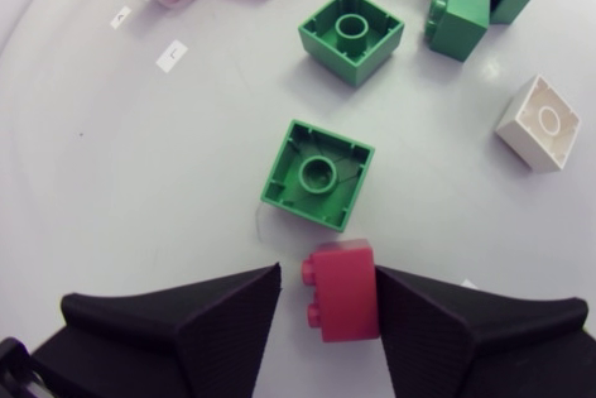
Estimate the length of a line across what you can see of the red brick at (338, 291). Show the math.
True size: about 2.0 cm
Edges: (314, 294), (375, 288)
Size in the image = sqrt((375 - 314)^2 + (294 - 288)^2) = 61 px
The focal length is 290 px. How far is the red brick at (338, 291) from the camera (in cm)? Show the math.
Distance from the camera = focal length * true size / size in the image = 290 * 2.0 / 61 = 9.5 cm
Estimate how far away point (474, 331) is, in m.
0.036
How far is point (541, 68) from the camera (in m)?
0.114
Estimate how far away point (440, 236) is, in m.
0.115
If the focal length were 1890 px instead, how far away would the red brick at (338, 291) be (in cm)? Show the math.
Distance from the camera = focal length * true size / size in the image = 1890 * 2.0 / 61 = 62.0 cm
